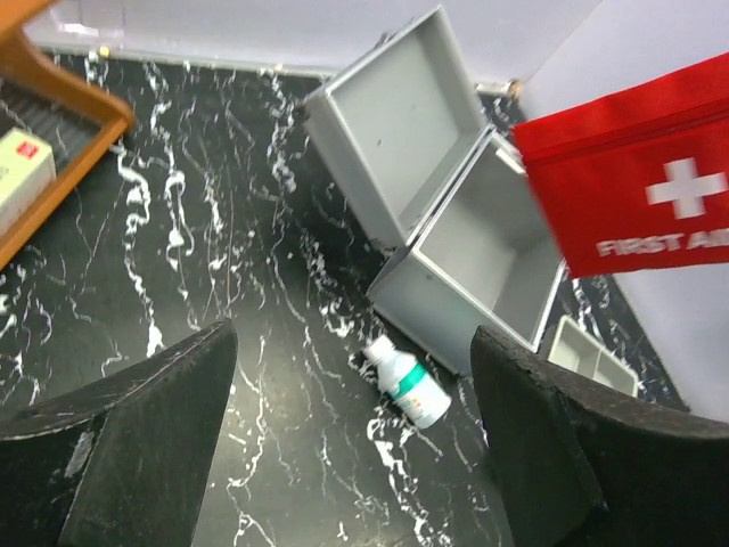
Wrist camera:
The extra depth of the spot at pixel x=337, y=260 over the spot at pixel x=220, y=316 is 9cm.
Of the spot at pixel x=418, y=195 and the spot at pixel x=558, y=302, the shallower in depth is the spot at pixel x=418, y=195.
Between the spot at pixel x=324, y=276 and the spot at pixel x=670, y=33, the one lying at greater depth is the spot at pixel x=670, y=33.
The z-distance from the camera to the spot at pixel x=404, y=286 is 46cm.
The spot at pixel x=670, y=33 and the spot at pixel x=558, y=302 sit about 46cm from each other.
